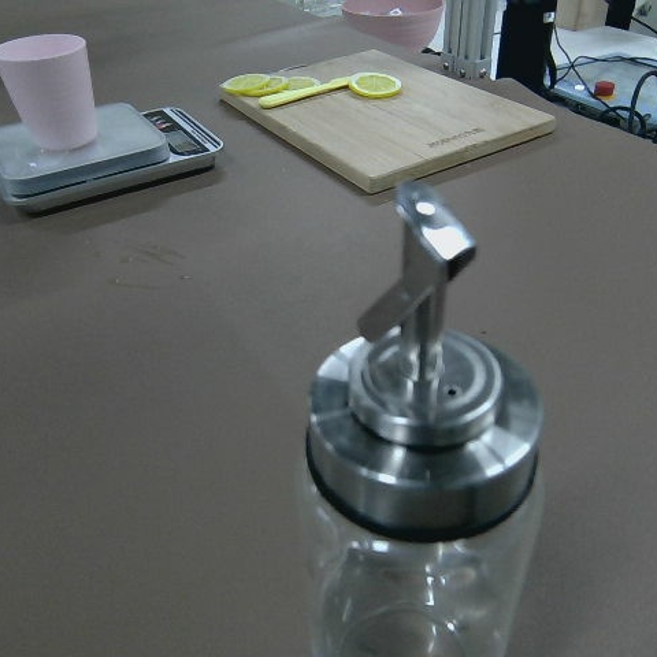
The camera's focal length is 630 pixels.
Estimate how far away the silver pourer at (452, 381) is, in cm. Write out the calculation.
Actual size ≈ 5.7 cm
Opposite edges: (356, 339), (541, 421)
Size in pixels = √((541 - 356)² + (421 - 339)²) = 202 px
Depth = focal length × actual size / size in pixels = 630 × 5.7 / 202 = 17.8 cm
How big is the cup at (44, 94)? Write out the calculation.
Actual size ≈ 10.4 cm
Opposite edges: (36, 36), (53, 150)
Size in pixels = √((53 - 36)² + (150 - 36)²) = 115 px
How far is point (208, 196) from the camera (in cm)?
57.9
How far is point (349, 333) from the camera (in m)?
0.42
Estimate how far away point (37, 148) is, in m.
0.58
